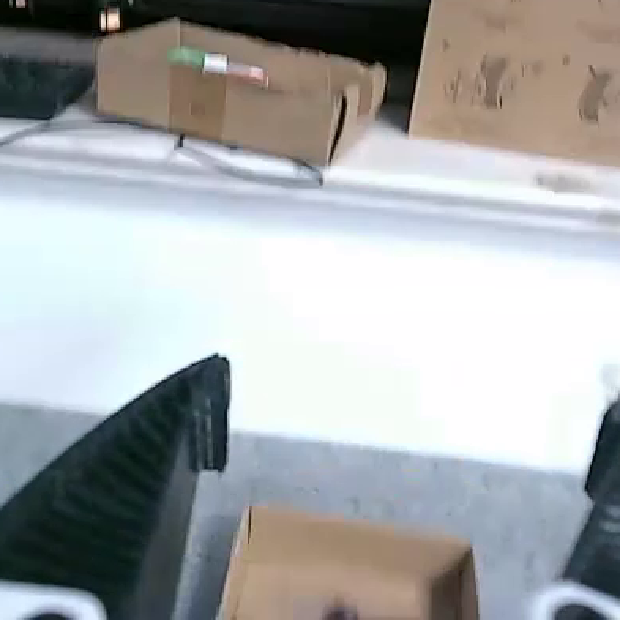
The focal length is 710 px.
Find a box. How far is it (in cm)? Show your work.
Position in the image: (347, 560)
Endpoints: (227, 563), (475, 563)
Size in the image = 475 − 227 = 248 px
Physical size ≈ 16.5 cm
Distance = focal length × physical size ÷ size in the image = 710 × 16.5 ÷ 248 = 47.2 cm
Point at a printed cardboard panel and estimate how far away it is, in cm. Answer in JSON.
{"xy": [584, 13], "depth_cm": 48.4}
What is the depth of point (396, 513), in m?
0.561
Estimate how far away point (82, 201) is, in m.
0.549
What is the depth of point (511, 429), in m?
0.612
